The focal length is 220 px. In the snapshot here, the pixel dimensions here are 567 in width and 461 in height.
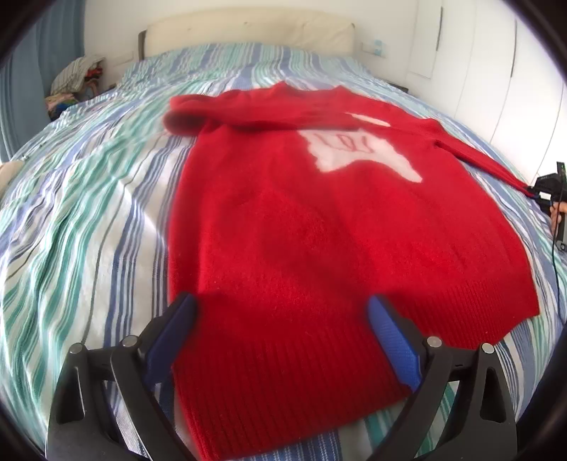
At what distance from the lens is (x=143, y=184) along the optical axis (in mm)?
155

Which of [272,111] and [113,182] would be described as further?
[272,111]

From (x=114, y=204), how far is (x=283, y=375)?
167 millimetres

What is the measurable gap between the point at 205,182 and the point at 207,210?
3.1 cm

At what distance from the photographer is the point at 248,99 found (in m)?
0.307

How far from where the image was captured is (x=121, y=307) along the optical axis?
0.287ft

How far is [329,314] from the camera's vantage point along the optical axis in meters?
0.096

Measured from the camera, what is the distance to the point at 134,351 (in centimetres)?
5.6

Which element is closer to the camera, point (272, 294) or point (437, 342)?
point (437, 342)

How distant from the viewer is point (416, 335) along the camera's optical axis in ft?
0.220

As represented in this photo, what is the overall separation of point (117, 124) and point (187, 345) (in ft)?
1.322

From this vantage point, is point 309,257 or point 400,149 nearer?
point 309,257

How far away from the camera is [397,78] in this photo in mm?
1455

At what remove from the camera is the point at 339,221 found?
0.135 m

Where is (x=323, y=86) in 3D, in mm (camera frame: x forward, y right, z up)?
(449, 110, 374)

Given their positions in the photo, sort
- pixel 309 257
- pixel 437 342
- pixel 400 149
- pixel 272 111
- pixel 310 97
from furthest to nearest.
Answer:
pixel 310 97 → pixel 272 111 → pixel 400 149 → pixel 309 257 → pixel 437 342

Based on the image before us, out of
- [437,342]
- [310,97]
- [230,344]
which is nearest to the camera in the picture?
[437,342]

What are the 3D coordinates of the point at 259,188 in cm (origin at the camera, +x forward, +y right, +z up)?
(15.0, -1.5, 3.3)

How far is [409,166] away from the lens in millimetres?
193

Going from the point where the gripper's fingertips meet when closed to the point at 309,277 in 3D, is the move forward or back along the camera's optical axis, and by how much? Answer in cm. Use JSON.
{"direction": "back", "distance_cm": 2.3}

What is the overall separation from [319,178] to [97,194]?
19.6 cm

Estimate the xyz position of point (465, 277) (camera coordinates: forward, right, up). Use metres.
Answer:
(0.103, 0.121, -0.027)

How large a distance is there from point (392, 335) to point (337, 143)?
0.200 m

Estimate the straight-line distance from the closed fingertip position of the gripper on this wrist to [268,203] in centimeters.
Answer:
5.7

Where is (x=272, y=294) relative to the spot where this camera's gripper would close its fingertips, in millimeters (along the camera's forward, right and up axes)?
(-30, -3, 7)

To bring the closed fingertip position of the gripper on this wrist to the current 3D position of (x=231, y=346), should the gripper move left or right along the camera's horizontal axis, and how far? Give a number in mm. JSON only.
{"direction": "left", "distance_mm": 21}

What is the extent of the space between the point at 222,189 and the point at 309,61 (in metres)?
1.385
